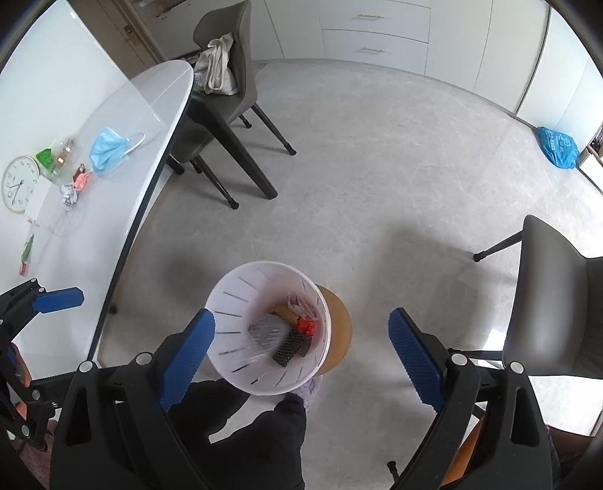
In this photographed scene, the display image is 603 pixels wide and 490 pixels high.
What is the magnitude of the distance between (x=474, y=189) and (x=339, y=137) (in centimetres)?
76.6

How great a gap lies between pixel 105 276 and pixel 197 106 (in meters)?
0.54

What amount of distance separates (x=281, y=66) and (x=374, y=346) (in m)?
2.13

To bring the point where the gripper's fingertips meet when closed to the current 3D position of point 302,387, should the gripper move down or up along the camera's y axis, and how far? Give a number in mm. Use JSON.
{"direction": "down", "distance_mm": 463}

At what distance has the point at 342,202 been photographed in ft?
3.33

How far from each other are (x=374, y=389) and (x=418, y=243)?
62.2cm

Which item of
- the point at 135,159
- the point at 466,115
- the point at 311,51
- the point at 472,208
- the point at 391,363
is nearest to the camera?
the point at 135,159

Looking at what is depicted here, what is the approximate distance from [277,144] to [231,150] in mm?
535

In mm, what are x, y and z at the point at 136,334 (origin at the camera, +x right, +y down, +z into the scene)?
(-965, 501, 1039)

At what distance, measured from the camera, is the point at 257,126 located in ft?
4.28

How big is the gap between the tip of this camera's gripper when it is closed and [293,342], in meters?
0.42

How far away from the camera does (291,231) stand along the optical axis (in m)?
1.02

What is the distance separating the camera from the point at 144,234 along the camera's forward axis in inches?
48.93

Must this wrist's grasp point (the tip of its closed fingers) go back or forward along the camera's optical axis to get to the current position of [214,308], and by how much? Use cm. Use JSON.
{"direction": "forward", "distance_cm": 31.0}

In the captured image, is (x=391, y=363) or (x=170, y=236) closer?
(x=391, y=363)

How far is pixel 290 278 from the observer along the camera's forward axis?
469 millimetres

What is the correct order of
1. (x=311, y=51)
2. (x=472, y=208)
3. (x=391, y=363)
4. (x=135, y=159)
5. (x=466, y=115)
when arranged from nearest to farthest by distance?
1. (x=135, y=159)
2. (x=391, y=363)
3. (x=472, y=208)
4. (x=466, y=115)
5. (x=311, y=51)

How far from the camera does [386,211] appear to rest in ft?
3.15

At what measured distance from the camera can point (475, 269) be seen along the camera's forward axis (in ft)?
2.61

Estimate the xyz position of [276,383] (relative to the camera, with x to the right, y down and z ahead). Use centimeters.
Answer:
(-4.7, 25.9, 39.2)

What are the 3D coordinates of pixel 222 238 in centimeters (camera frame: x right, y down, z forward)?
(-38.4, -5.5, 109.1)

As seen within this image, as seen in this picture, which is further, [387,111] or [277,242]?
[387,111]

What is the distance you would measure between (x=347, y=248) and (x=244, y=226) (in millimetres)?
495

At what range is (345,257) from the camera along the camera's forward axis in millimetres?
937

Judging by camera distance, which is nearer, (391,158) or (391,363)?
(391,363)

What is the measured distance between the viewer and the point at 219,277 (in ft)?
3.38

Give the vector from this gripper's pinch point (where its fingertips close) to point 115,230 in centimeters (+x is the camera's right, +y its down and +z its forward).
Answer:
(-26.8, -6.3, 12.5)
